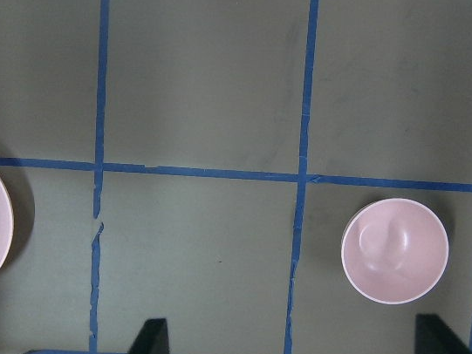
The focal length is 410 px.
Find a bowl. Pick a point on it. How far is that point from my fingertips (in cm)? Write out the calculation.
Where the fingertips would meet: at (289, 325), depth ≈ 16.0 cm
Bowl: at (395, 244), depth ≈ 49.9 cm
Ahead = object depth - fingertip depth = 49.9 - 16.0 = 33.9 cm
Right of the fingertips ≈ 15.7 cm
Down from the fingertips ≈ 2.2 cm
Total distance = √(ahead² + right² + down²) = √(33.9² + 15.7² + 2.2²) = 37.4 cm
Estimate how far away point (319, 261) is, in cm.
50.3
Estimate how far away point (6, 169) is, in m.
0.48
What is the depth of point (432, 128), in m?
0.49
